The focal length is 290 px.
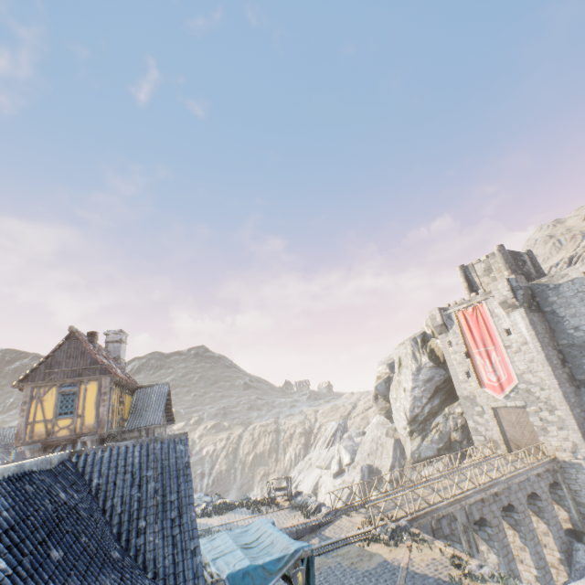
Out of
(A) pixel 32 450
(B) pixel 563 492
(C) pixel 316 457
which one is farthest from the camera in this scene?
(C) pixel 316 457

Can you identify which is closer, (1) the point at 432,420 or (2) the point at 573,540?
(2) the point at 573,540

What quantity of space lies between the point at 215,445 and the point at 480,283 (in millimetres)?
64480

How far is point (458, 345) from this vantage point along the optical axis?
30.8m

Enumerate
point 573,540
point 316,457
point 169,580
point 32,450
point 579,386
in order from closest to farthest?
1. point 169,580
2. point 32,450
3. point 573,540
4. point 579,386
5. point 316,457

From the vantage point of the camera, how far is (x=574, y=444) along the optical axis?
2223 cm

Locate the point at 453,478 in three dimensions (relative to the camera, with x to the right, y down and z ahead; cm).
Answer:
(1214, 1400, 2202)

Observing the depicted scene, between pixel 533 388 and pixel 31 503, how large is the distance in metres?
32.0

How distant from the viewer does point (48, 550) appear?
383 centimetres

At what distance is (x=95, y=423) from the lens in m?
16.0

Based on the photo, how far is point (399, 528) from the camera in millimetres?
15070

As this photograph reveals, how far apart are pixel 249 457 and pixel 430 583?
193 ft

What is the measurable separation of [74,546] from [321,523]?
17.5 meters

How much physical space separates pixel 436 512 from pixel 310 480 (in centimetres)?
3601

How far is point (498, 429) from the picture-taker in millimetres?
27031

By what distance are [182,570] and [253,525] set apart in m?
4.63

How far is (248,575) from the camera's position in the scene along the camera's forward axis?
7.38 metres

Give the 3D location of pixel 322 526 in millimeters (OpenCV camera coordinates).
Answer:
(1811, 14235, 17828)

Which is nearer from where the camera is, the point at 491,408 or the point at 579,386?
the point at 579,386

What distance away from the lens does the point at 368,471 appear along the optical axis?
38.6m

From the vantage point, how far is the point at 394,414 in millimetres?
39438

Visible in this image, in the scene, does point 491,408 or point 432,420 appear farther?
point 432,420

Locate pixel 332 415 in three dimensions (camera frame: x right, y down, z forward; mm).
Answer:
(10136, 31340, 74562)
